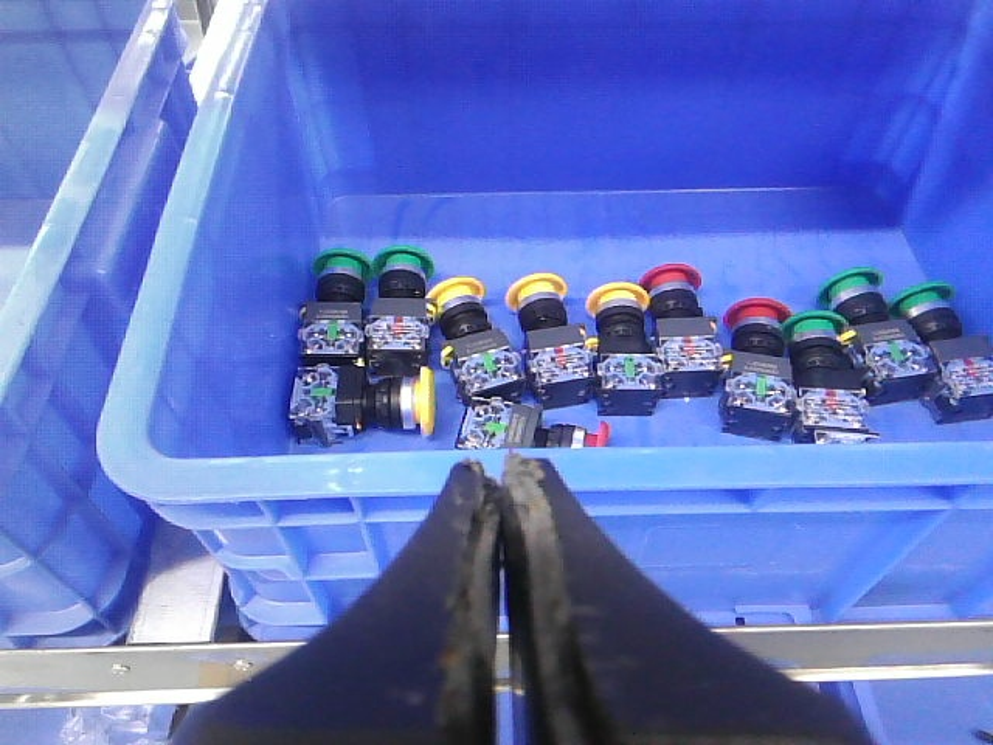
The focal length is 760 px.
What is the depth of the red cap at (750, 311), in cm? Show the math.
Physical size ≈ 3.4 cm
Endpoints: (726, 315), (787, 307)
Size in the image = sqrt((787 - 726)^2 + (315 - 307)^2) = 62 px
Depth = focal length * physical size / size in the image = 760 * 3.4 / 62 = 41.7 cm
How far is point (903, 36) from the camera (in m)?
0.460
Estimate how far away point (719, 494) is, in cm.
25.5
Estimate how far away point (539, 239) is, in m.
0.522
